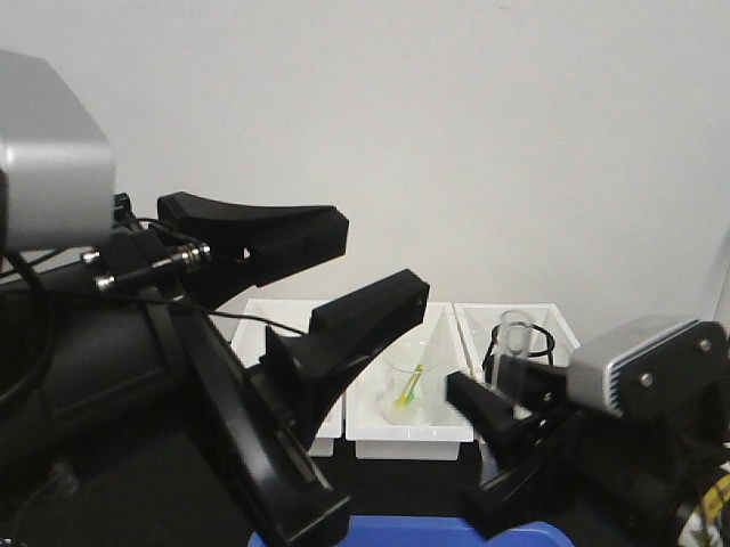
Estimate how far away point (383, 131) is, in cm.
81.5
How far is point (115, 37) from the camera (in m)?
0.77
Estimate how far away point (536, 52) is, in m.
0.77
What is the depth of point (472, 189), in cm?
84.8
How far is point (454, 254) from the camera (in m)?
0.89
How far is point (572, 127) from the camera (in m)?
0.82
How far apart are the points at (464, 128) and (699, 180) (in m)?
0.36
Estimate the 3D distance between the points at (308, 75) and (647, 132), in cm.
49.4
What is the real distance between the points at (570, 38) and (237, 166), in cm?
50.2
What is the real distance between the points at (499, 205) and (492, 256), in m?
0.09
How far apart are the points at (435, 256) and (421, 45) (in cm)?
31.5
